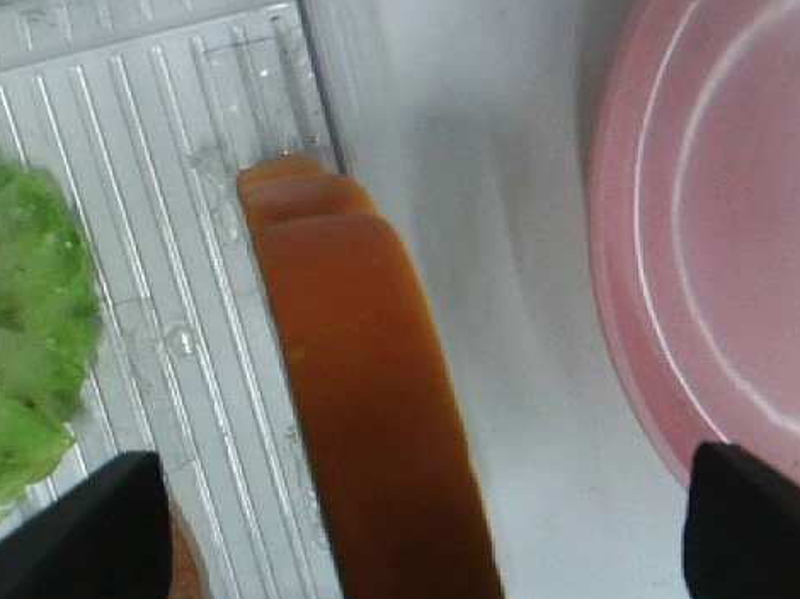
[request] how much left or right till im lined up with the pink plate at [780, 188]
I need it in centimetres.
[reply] 9.1 cm to the right
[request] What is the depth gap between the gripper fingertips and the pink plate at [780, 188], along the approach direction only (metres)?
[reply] 0.104 m
